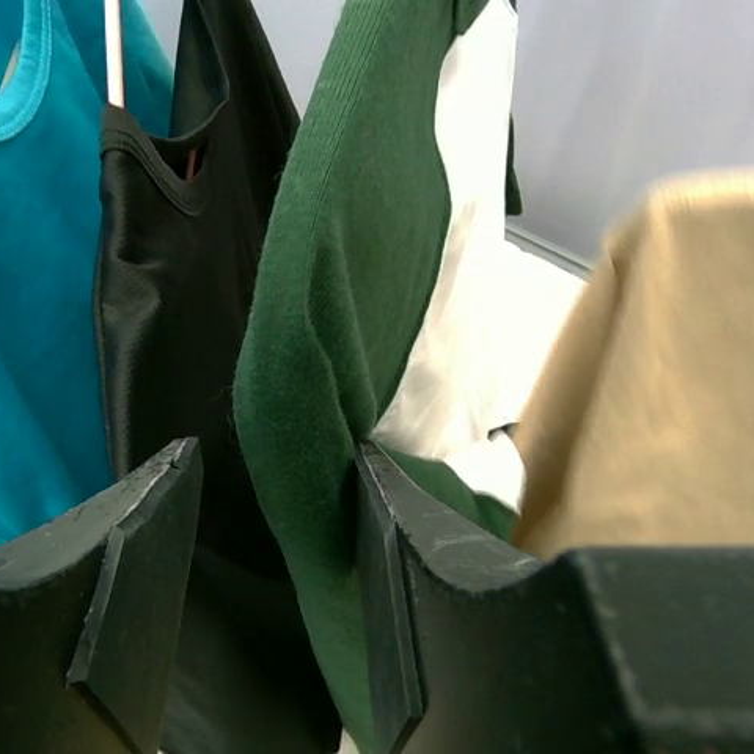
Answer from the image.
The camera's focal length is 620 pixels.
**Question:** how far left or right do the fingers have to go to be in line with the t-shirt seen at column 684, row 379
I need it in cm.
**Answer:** 16.2 centimeters to the right

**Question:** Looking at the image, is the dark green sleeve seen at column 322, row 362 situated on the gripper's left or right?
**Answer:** right

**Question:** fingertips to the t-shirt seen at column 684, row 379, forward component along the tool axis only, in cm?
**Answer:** around 7.6 centimeters

